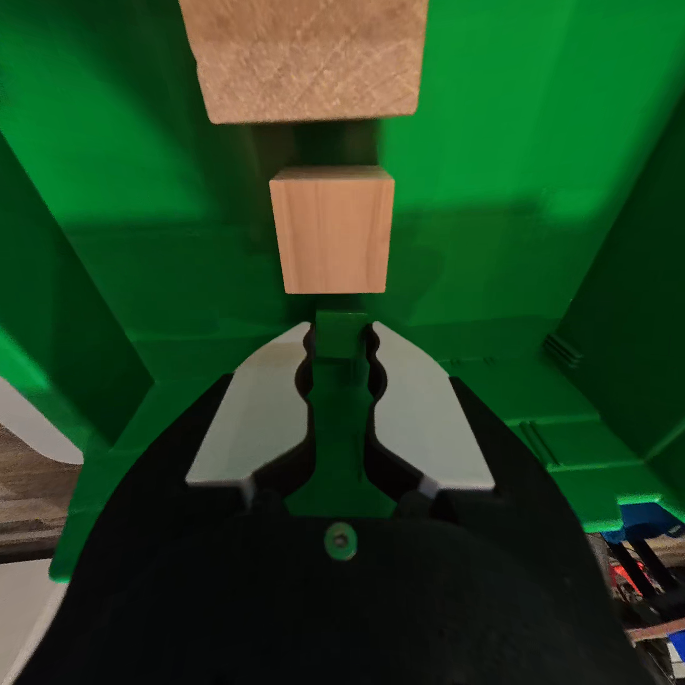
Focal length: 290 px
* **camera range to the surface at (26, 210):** 11.4 cm.
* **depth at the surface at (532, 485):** 6.4 cm.
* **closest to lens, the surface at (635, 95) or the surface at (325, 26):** The surface at (325, 26).
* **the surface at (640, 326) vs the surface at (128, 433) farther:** The surface at (128, 433).
